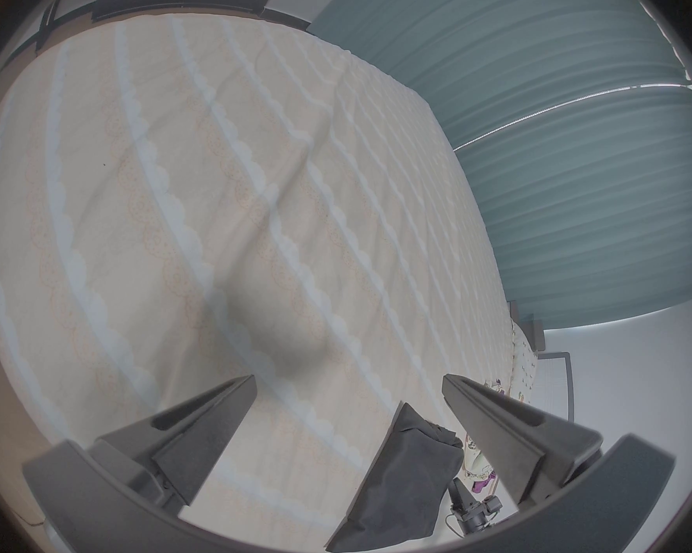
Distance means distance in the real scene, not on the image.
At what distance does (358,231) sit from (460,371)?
0.379 meters

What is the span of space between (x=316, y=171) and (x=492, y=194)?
146.1cm

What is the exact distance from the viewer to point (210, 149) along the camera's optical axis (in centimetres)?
13.0

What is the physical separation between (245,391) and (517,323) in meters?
2.012

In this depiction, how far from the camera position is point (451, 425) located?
0.325m

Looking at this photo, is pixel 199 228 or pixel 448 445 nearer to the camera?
pixel 199 228

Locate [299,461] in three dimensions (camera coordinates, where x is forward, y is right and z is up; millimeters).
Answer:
(130, -39, -155)

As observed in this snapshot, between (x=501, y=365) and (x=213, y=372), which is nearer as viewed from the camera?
(x=213, y=372)

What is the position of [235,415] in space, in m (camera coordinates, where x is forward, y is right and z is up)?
(0.068, -0.047, -0.058)

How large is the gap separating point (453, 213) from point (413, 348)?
0.440 m

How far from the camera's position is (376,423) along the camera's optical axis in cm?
19.6

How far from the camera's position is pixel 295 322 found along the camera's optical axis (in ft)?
0.525

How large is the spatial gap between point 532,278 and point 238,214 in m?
1.893

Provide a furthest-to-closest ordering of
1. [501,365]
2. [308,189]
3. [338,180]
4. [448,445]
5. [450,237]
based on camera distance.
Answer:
[501,365] > [450,237] > [448,445] > [338,180] > [308,189]

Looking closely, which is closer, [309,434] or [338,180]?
[309,434]

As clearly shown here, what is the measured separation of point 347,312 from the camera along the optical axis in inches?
7.83

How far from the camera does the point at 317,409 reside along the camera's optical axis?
0.505ft

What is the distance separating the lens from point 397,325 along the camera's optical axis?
250 millimetres

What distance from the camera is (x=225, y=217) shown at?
0.439 feet

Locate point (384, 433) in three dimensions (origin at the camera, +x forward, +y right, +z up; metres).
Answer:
(0.201, 0.046, -0.186)

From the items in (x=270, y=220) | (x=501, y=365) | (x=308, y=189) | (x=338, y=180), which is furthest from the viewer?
(x=501, y=365)

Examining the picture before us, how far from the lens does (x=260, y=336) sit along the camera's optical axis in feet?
0.454

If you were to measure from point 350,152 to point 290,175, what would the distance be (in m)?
0.121
